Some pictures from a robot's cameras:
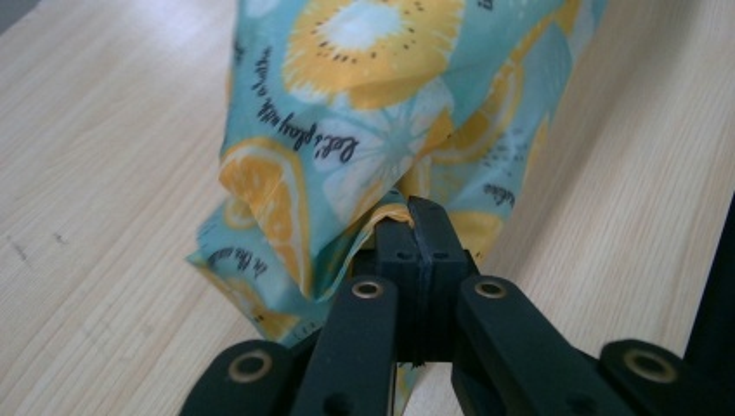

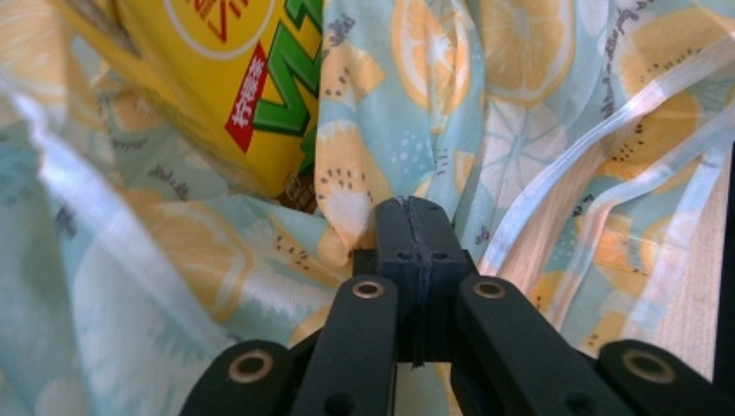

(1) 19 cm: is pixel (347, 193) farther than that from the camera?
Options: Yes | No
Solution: No
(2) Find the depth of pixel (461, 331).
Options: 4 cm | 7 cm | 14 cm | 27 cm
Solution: 7 cm
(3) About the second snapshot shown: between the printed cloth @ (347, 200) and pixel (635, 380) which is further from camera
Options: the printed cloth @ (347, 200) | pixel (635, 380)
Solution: the printed cloth @ (347, 200)
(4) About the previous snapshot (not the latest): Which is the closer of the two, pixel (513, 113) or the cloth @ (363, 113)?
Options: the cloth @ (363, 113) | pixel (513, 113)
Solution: the cloth @ (363, 113)
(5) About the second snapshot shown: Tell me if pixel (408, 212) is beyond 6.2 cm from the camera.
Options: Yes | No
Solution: Yes
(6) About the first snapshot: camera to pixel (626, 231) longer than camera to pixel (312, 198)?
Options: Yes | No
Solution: Yes
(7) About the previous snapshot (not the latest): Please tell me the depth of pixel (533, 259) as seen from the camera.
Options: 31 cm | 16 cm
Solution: 16 cm
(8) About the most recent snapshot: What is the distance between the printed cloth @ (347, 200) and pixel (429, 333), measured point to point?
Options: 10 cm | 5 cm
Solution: 5 cm
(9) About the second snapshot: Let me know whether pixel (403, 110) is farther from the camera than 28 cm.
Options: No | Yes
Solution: No
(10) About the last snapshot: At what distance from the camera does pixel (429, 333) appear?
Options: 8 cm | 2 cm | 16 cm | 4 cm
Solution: 8 cm
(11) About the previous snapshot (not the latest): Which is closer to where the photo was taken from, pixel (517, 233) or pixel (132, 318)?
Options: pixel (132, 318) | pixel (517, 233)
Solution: pixel (517, 233)
